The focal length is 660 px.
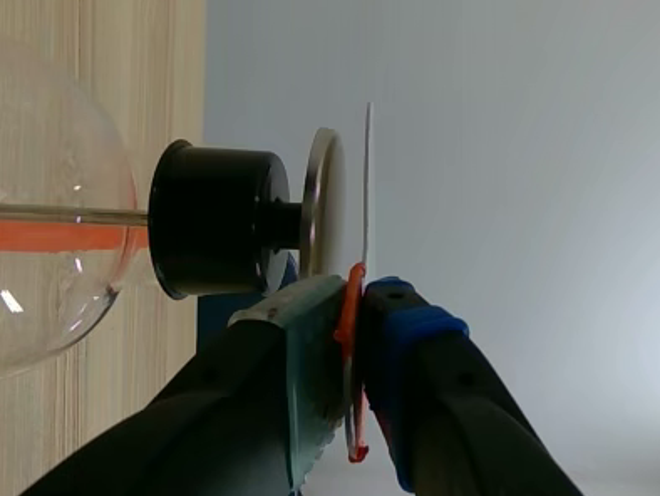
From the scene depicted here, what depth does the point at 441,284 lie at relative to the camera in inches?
64.15

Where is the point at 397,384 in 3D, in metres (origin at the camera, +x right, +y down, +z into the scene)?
(0.011, 0.022, 0.102)

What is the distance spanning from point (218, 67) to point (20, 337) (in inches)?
41.30

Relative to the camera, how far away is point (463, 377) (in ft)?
0.303

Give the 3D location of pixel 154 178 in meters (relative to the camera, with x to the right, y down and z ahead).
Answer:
(-0.039, -0.015, 0.155)

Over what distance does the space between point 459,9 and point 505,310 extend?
90.1 cm

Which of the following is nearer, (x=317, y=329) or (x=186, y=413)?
(x=186, y=413)

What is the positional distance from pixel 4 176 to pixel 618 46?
1.091m

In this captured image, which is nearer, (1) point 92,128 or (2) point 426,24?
(1) point 92,128

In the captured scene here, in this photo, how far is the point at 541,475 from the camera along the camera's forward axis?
2.68 inches

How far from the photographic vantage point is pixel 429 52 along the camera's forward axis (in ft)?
3.592

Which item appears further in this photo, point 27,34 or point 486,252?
point 486,252

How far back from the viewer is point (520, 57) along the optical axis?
3.560ft

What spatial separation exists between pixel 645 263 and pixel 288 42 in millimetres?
968

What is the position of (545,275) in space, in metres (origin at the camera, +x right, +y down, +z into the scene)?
(0.528, 0.067, 1.558)

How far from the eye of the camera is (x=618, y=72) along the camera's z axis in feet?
3.555

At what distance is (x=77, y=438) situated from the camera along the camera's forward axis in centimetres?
36.3

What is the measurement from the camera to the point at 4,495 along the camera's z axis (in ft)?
0.980

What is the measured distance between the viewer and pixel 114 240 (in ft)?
0.569

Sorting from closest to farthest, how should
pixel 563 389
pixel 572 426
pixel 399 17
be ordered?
pixel 399 17 < pixel 563 389 < pixel 572 426

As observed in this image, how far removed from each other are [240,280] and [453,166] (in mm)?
1187

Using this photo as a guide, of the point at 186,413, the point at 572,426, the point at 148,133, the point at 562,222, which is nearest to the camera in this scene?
the point at 186,413

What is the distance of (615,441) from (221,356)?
2.580 meters
